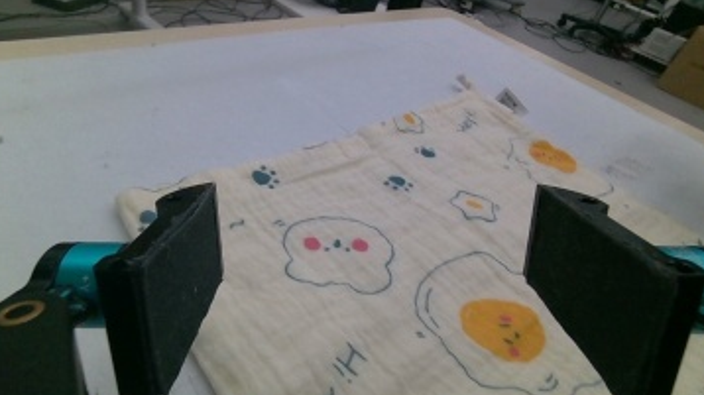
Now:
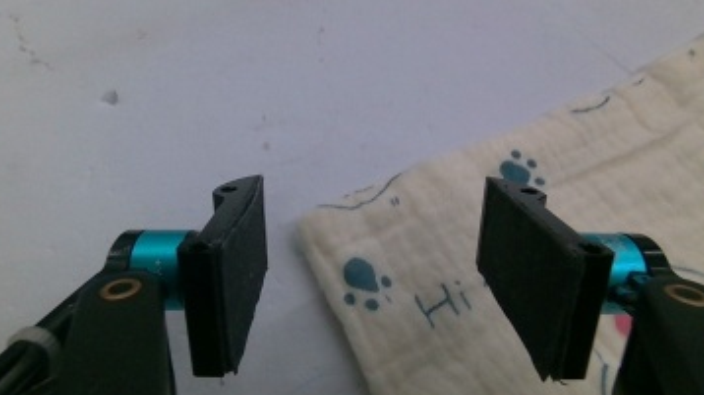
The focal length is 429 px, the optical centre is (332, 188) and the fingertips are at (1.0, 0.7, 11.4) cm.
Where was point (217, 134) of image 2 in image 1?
[73, 161]
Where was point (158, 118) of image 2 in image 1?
[30, 151]
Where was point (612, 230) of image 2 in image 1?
[315, 204]
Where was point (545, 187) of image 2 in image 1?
[279, 184]
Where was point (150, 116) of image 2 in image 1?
[24, 150]
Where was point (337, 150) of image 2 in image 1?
[151, 165]
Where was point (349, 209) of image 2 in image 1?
[152, 191]
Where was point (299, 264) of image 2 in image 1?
[116, 220]
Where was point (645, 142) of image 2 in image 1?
[344, 163]
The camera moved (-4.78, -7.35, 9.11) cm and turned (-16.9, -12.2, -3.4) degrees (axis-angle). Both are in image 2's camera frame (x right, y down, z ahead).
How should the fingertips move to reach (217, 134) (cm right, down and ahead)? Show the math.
Same point in image 1: (73, 161)
Lens distortion: small
With the camera's turn undone = (73, 161) rotated by (16.9, 12.2, 3.4) degrees = (179, 24)
Disparity in y = 24 - 134 = -110 px
Pixels from centre = 24 - 188 = -164 px
Depth = (focal length * move down - pixels from centre * move ahead) / disparity = (429 * (-7.35) - (-164) * 9.11) / (-110) = (-3153.15 - (-1494.04)) / (-110) = -1659.11 / (-110) = 15.1 cm
Right of the camera = (x - centre x) * depth / focal length = (217 - 332) * 15.1 / 429 = -4.0 cm
Down from the camera = (y - centre y) * depth / focal length = (134 - 188) * 15.1 / 429 = -1.9 cm
From the fingertips = (right, down, depth) - fingertips = (-4.0, -1.9, 15.1) - (1.0, 0.7, 11.4) = (-5.0, -2.6, 3.7) cm
Is that point where the fingertips would close? no
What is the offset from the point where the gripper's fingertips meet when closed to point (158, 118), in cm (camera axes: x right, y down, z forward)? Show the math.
Same point in image 1: (30, 151)
Lens distortion: small
With the camera's turn undone = (30, 151) rotated by (16.9, 12.2, 3.4) degrees = (141, 13)
Disparity in y = 13 - 118 = -105 px
Pixels from centre = 13 - 188 = -175 px
Depth = (focal length * move down - pixels from centre * move ahead) / disparity = (429 * (-7.35) - (-175) * 9.11) / (-105) = (-3153.15 - (-1594.25)) / (-105) = -1558.9 / (-105) = 14.8 cm
Right of the camera = (x - centre x) * depth / focal length = (158 - 332) * 14.8 / 429 = -6.0 cm
Down from the camera = (y - centre y) * depth / focal length = (118 - 188) * 14.8 / 429 = -2.4 cm
From the fingertips = (right, down, depth) - fingertips = (-6.0, -2.4, 14.8) - (1.0, 0.7, 11.4) = (-7.0, -3.1, 3.4) cm
Is that point where the fingertips would close? no
